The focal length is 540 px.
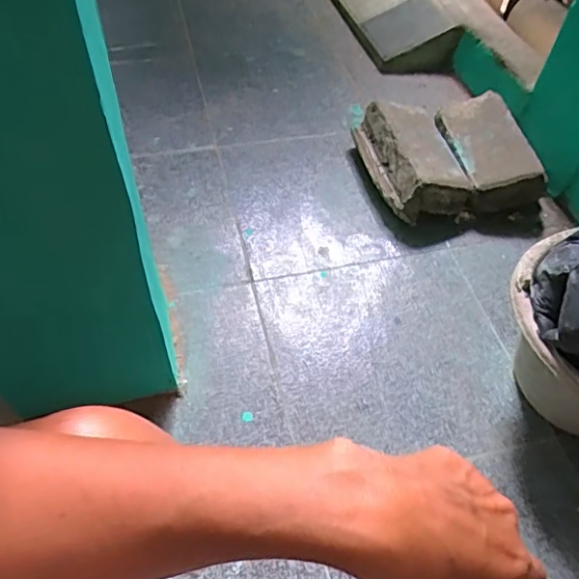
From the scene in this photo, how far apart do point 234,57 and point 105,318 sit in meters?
0.717

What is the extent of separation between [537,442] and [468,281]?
0.790ft

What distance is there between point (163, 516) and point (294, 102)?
0.910 meters

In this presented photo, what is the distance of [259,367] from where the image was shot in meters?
0.678

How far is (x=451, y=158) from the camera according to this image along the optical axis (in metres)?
0.826

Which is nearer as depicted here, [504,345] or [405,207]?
[504,345]

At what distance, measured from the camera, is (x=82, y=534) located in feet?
0.677

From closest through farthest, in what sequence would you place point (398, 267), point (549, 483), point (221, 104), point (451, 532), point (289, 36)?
point (451, 532), point (549, 483), point (398, 267), point (221, 104), point (289, 36)

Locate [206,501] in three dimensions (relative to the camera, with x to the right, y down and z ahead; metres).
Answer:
(-0.032, 0.081, 0.209)

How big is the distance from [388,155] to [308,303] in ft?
0.915

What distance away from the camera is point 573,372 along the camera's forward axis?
0.520 m

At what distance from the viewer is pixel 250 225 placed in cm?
82.0

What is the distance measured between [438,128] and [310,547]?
82.8 centimetres

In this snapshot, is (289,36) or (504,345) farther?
(289,36)

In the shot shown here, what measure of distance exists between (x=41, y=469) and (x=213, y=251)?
58.3cm

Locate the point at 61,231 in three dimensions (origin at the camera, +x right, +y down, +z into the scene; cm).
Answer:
(-17.9, -4.6, 42.4)

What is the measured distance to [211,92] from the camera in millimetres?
1023

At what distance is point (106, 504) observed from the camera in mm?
210

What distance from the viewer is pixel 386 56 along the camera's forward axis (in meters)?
1.068

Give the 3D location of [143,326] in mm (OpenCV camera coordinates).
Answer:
(-144, 36, 535)

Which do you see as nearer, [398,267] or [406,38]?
[398,267]

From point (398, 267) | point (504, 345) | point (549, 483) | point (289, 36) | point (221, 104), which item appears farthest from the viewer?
point (289, 36)

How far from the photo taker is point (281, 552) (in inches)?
8.22
